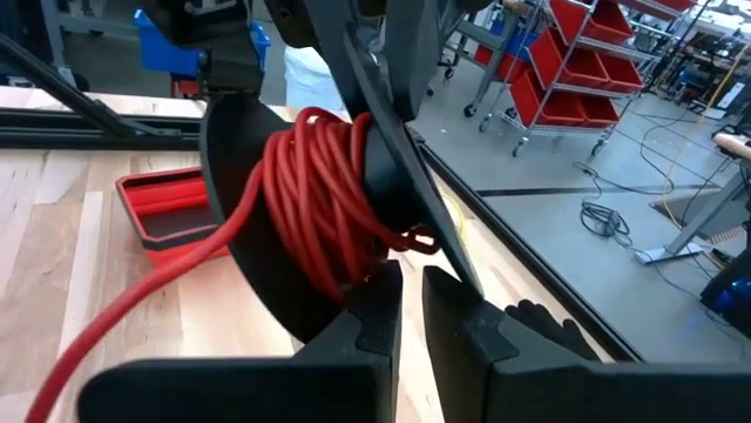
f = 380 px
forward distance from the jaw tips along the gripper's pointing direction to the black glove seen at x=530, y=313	29 cm
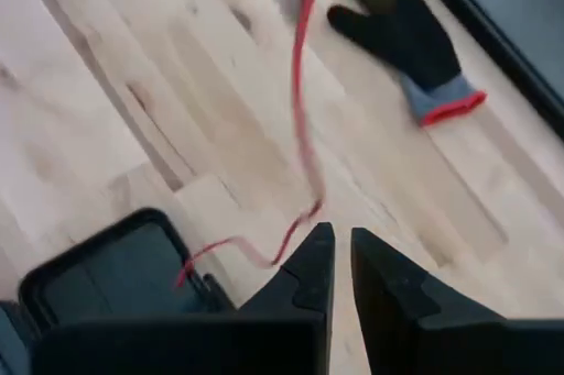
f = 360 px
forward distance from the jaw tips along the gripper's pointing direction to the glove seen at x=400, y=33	28 cm
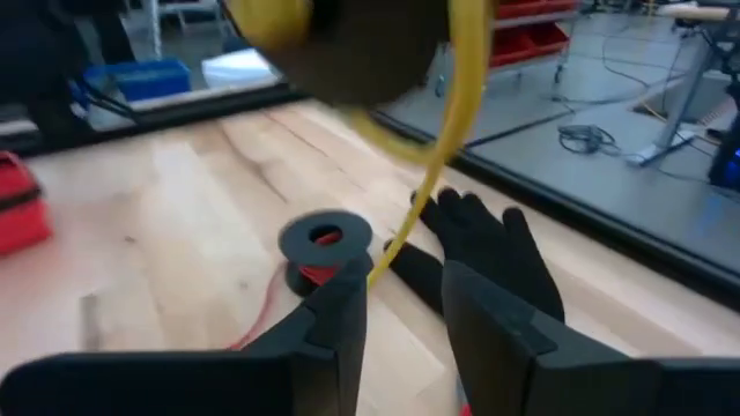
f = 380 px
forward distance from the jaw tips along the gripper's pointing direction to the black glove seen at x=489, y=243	16 cm
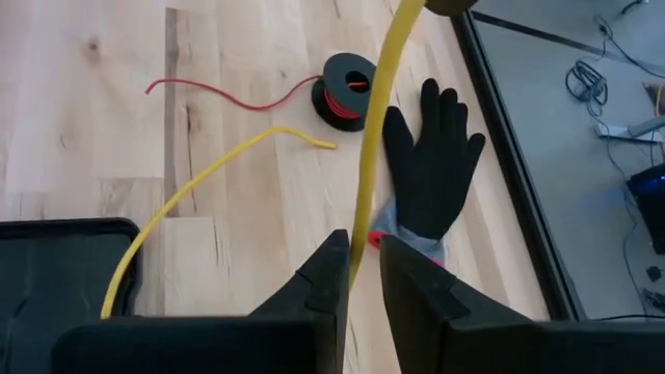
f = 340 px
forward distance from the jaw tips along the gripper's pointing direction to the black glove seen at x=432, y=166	23 cm
